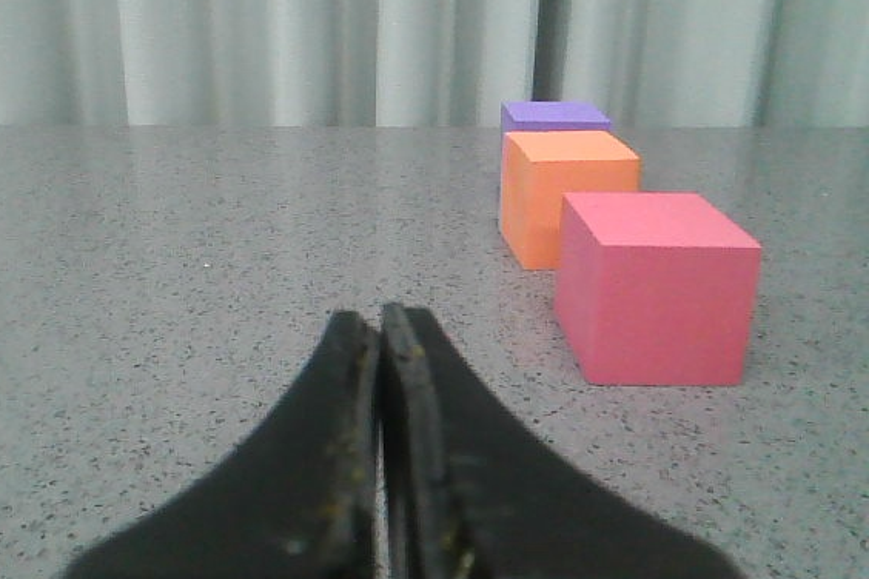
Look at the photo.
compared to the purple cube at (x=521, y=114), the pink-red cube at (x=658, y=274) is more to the right in this shot.
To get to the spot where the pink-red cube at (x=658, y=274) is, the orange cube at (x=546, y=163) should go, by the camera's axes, 2.0 centimetres to the right, 4.5 centimetres down and 10.0 centimetres back.
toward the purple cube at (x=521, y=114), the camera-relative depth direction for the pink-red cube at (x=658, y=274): farther
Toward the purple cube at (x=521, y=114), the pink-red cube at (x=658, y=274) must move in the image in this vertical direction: up.
